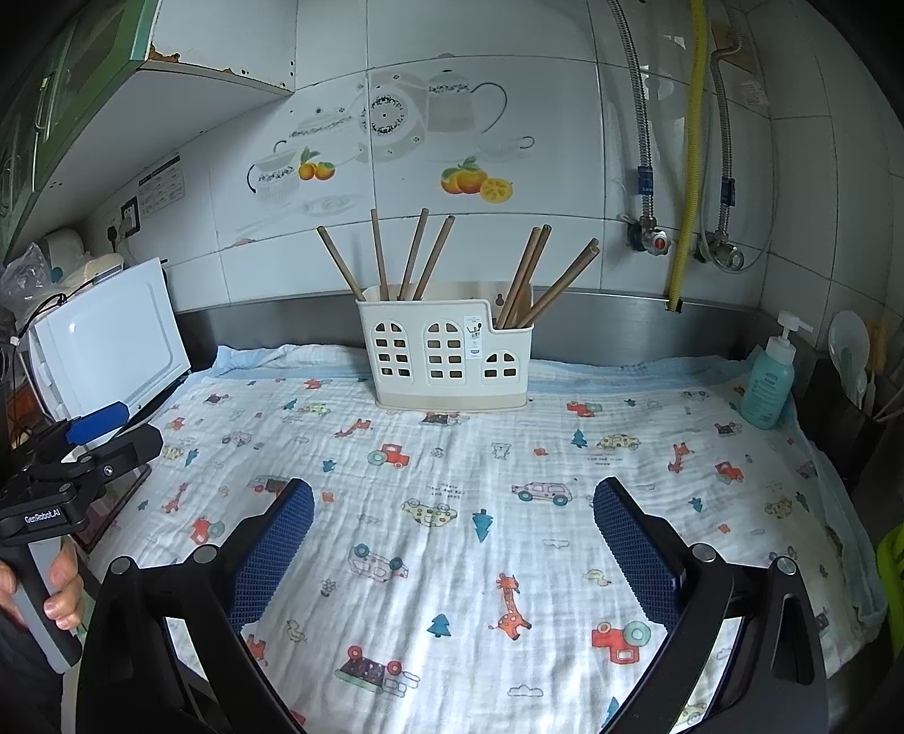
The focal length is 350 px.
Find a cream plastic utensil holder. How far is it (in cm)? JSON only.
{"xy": [438, 355], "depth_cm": 38.7}
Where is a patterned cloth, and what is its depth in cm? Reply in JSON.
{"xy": [453, 579], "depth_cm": 23.4}
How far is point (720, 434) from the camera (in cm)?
33.7
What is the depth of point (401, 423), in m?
0.409
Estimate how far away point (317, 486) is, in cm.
32.3
